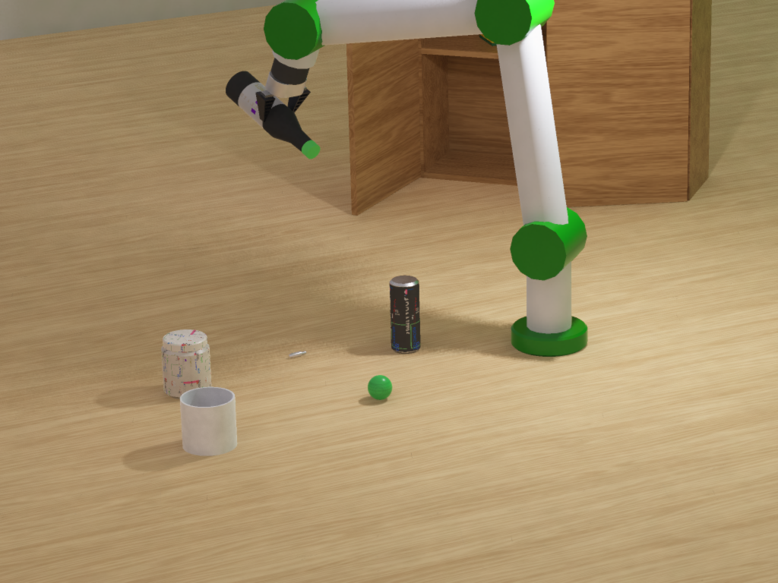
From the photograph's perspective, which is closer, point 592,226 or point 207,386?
point 207,386

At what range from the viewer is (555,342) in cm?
449.5

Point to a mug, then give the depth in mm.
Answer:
(208,421), 4108 mm

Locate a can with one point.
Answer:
[405, 314]

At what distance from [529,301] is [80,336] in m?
0.837

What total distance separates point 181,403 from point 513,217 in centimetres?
132.7

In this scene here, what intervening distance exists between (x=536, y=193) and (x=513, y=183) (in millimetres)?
1032

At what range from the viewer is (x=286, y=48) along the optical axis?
4495mm

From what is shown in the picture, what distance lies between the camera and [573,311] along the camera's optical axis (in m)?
4.723

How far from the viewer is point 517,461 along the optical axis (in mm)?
4074

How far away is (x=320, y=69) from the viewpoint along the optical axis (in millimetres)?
6439

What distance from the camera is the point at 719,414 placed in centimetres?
424.0

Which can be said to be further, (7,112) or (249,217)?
(7,112)

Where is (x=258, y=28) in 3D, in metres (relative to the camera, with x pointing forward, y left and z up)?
(6.867, 0.355, 0.716)

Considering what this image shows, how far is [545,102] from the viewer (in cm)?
440.2

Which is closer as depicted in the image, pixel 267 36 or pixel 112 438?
pixel 112 438

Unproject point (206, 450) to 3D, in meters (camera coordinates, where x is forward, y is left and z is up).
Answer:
(4.125, 0.299, -0.260)

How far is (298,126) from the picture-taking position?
15.109 feet

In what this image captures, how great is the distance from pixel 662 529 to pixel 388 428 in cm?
58.8
